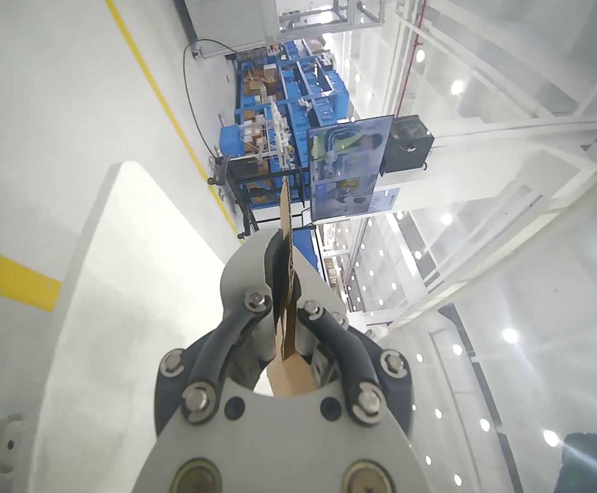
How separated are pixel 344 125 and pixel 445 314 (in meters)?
5.400

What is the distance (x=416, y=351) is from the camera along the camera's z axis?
6.275m

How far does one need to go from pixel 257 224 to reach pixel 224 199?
4.233ft

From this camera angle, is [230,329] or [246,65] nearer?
[230,329]

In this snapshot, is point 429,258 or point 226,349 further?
point 429,258

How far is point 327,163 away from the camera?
2.408 m

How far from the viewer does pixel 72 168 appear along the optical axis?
75.0cm

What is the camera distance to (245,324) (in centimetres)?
8.0

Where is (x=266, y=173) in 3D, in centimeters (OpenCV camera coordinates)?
(-42.2, -95.3, 291.6)

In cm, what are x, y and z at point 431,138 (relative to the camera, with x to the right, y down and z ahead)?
(188.2, -153.4, 322.7)

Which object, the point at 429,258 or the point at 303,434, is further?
the point at 429,258

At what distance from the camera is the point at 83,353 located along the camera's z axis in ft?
0.470

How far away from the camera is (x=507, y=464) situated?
3706 millimetres

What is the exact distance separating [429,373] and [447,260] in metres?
3.155

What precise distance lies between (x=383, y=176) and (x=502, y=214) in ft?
7.555

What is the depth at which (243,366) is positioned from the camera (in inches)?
3.13

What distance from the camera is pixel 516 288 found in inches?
154.08

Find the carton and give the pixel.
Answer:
(285, 211)
